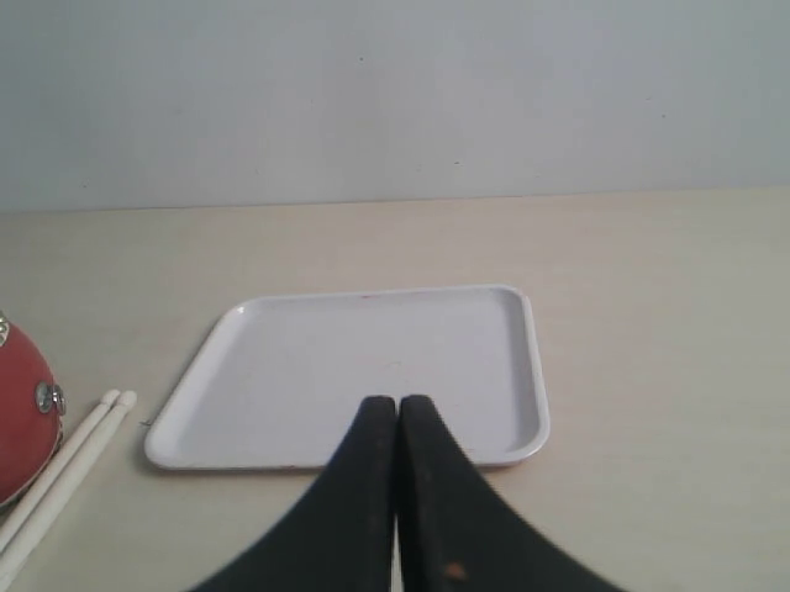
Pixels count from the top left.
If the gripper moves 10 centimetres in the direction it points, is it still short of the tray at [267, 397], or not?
Yes

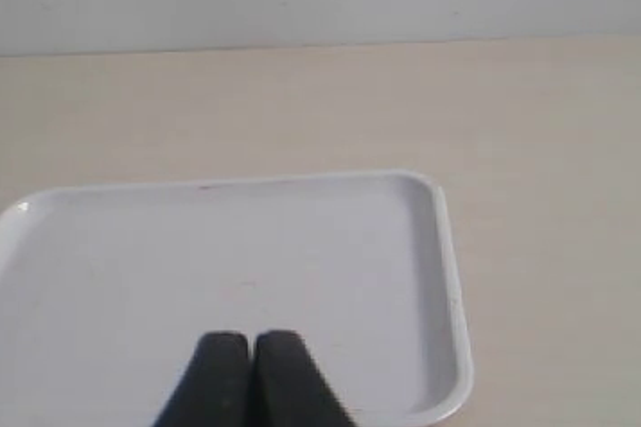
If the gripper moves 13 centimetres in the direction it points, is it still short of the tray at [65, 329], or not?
Yes

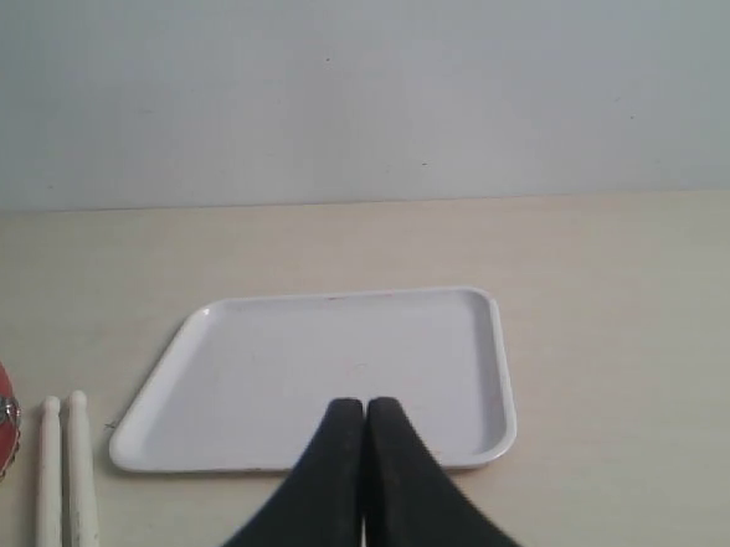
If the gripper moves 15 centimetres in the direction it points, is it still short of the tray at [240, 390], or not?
Yes

